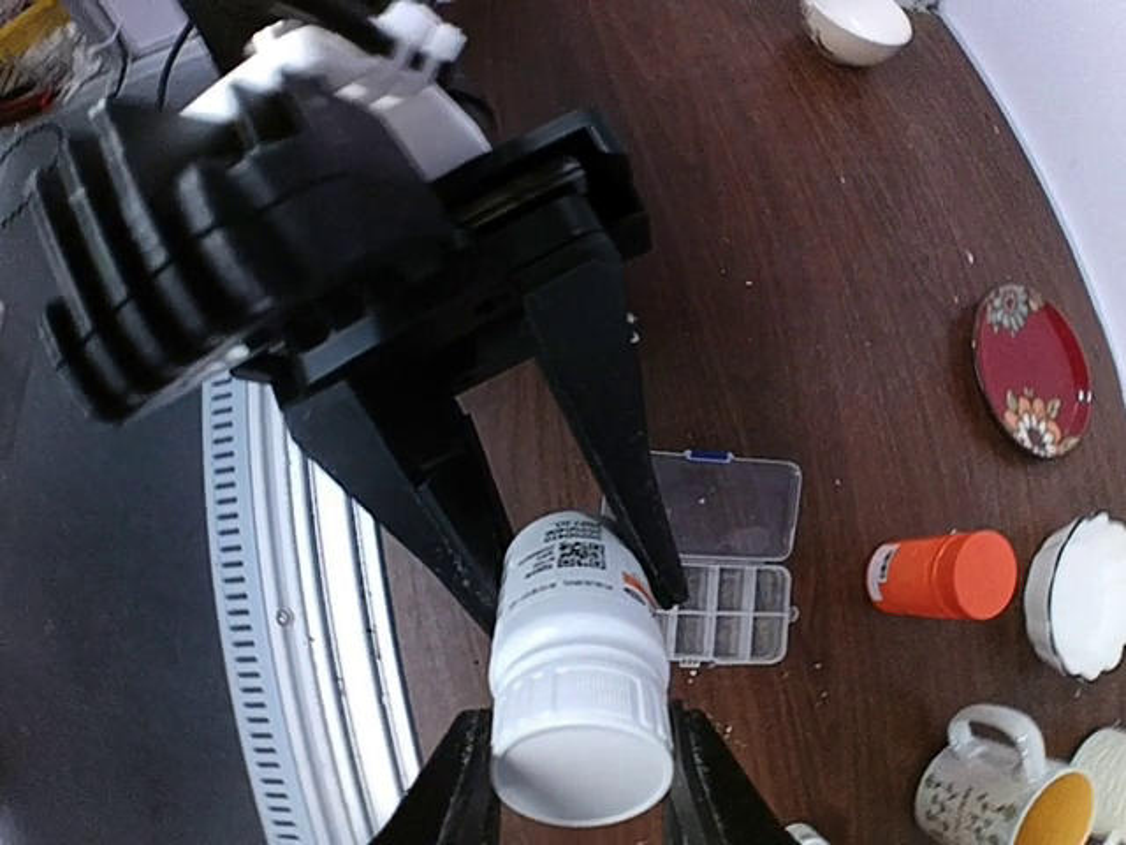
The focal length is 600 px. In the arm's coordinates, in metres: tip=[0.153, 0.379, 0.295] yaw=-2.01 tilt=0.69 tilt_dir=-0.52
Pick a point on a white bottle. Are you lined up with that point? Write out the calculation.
White bottle: pixel (581, 659)
Spot straight below the gripper: (581, 737)
Error right in the picture ≈ -0.001 m
Error up in the picture ≈ 0.015 m
Picture right, in the arm's axes = (cos(yaw), sin(yaw)) = (cos(-2.01), sin(-2.01)) = (-0.425, -0.905)
Picture up, in the arm's axes = (-sin(yaw), cos(yaw)) = (0.905, -0.425)
Move = error right × picture right + error up × picture up = -0.001 × (-0.425, -0.905) + 0.015 × (0.905, -0.425) = (0.014, -0.005) m
Goal = tip + move = (0.153, 0.379) + (0.014, -0.005) = (0.167, 0.374) m
Distance to move = √(0.014² + (-0.005)²) = 0.015 m
Lined up (within 0.02 m)? 0.015 < 0.02, so yes
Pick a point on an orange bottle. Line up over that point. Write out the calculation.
Orange bottle: pixel (956, 576)
Spot straight below the gripper: (581, 737)
Error right in the picture ≈ 0.220 m
Error up in the picture ≈ 0.015 m
Picture right, in the arm's axes = (cos(yaw), sin(yaw)) = (cos(-2.01), sin(-2.01)) = (-0.425, -0.905)
Picture up, in the arm's axes = (-sin(yaw), cos(yaw)) = (0.905, -0.425)
Move = error right × picture right + error up × picture up = 0.220 × (-0.425, -0.905) + 0.015 × (0.905, -0.425) = (-0.080, -0.205) m
Goal = tip + move = (0.153, 0.379) + (-0.080, -0.205) = (0.073, 0.174) m
Distance to move = √((-0.080)² + (-0.205)²) = 0.220 m
Lined up to begin with (within 0.02 m)? 0.220 ≥ 0.02, so no
